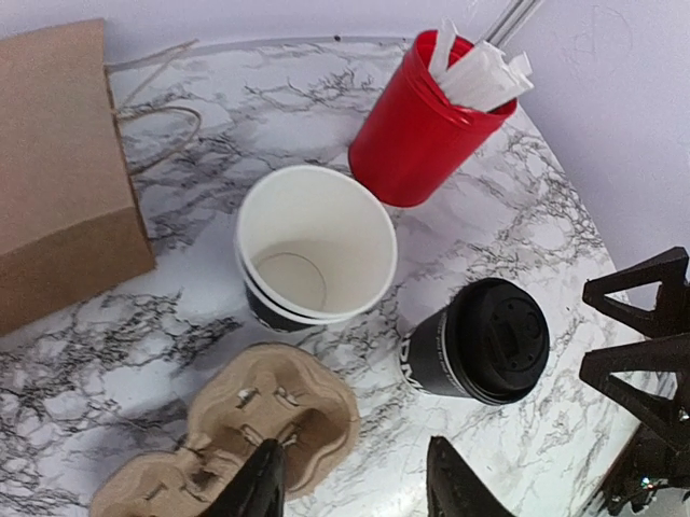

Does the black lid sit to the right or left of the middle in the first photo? right
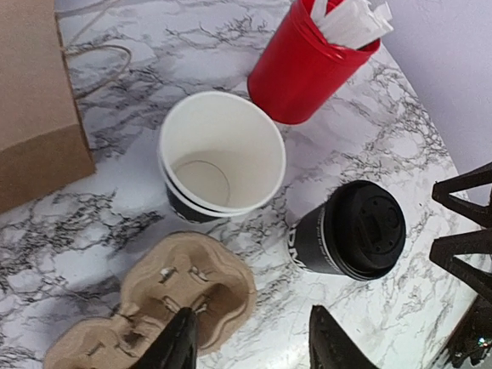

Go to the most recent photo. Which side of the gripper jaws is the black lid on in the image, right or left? right
